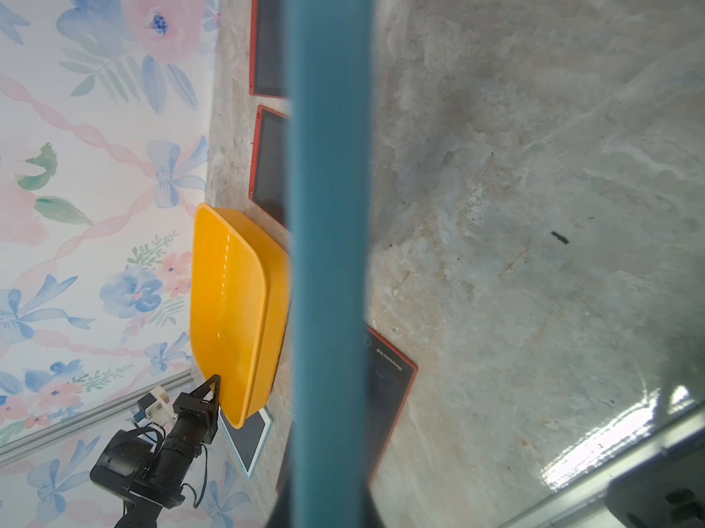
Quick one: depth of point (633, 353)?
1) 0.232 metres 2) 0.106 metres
1) 0.232 metres
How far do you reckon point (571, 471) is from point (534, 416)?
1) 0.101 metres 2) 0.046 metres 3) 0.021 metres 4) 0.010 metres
2) 0.046 metres
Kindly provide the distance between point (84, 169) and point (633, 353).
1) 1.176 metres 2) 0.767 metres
2) 0.767 metres
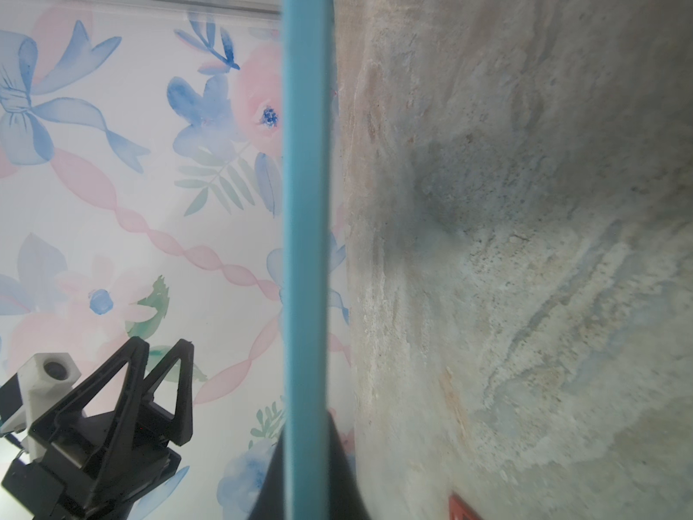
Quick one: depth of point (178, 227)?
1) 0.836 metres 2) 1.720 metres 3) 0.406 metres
3) 0.406 metres
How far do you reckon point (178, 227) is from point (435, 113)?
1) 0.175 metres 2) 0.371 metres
2) 0.371 metres
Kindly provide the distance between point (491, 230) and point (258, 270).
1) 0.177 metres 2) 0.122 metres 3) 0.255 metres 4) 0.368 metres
4) 0.368 metres
